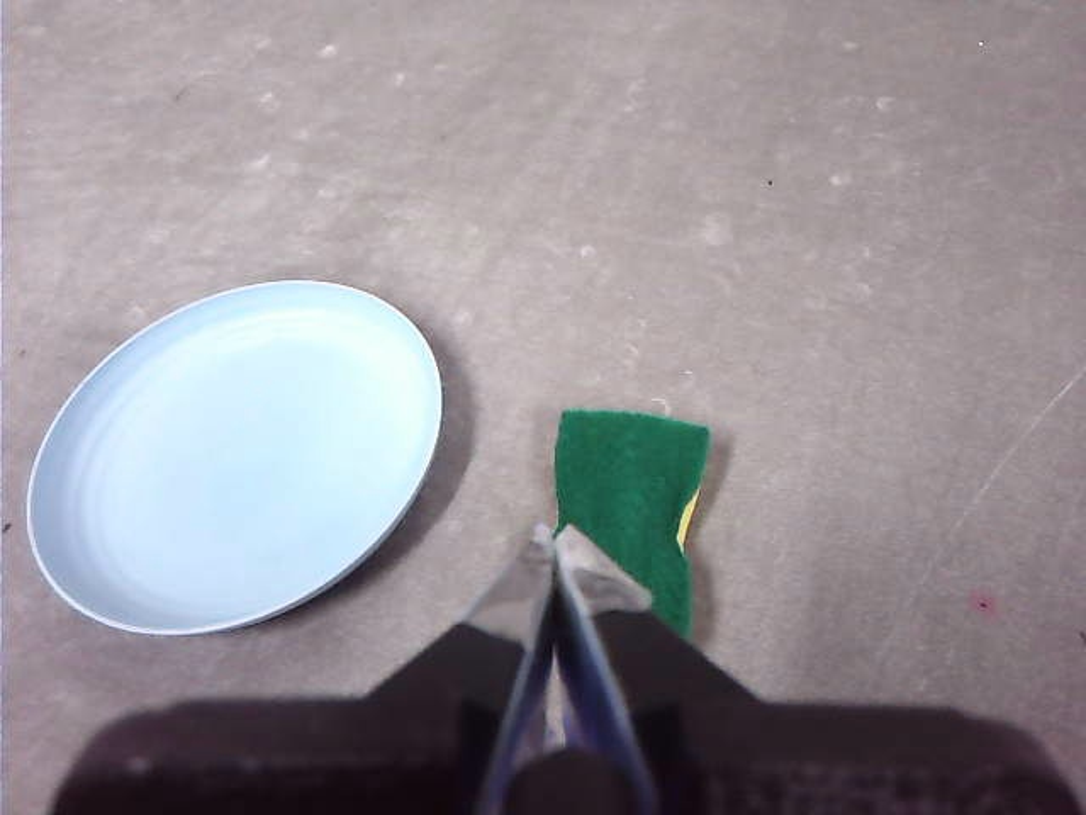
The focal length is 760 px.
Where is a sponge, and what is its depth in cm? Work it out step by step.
Position in the image: (628, 467)
Endpoints: (559, 513), (685, 526)
Apparent size = sqrt((685 - 559)**2 + (526 - 513)**2) = 127 px
Physical size ~ 5.3 cm
Distance from the camera = focal length * physical size / apparent size = 760 * 5.3 / 127 = 31.7 cm
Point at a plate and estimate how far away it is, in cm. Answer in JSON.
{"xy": [243, 450], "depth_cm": 38.3}
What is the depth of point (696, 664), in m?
0.087
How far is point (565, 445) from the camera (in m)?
0.334
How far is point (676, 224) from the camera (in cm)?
45.5
